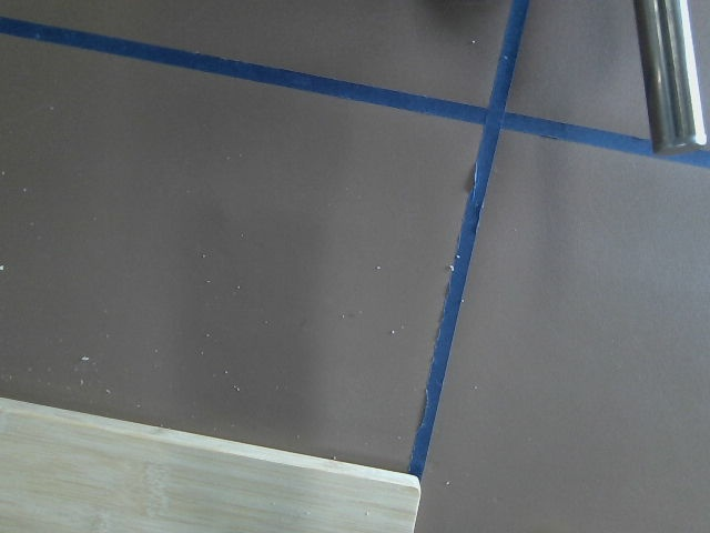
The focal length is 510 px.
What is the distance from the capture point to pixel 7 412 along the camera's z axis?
33.4cm

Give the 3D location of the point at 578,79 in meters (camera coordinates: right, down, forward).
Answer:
(0.135, -0.113, 0.311)

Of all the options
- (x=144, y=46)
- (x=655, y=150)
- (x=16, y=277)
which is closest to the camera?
(x=655, y=150)

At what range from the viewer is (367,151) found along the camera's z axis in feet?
1.052

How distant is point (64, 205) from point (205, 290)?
106mm

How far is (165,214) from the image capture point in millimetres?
330

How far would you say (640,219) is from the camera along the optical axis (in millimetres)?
320

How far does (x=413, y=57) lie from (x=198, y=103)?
5.37 inches

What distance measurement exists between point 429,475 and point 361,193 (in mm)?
193

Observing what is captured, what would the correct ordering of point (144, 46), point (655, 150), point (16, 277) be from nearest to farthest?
point (655, 150) < point (144, 46) < point (16, 277)

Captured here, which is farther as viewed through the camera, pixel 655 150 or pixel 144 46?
pixel 144 46

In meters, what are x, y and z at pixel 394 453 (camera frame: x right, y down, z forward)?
(0.025, 0.126, 0.343)

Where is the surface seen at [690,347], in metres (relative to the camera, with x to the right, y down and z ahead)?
(0.215, 0.053, 0.329)

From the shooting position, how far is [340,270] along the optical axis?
0.331m

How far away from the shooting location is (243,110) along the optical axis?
32.0cm

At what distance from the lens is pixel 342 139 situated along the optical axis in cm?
32.0

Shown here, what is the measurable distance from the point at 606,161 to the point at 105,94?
1.032ft

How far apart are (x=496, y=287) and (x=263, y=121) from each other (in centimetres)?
18.1

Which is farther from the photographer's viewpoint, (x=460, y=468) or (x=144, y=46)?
(x=460, y=468)

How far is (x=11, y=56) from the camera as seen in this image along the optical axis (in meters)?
0.321

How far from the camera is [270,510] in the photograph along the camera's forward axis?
1.101ft

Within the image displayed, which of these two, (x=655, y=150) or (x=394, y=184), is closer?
(x=655, y=150)
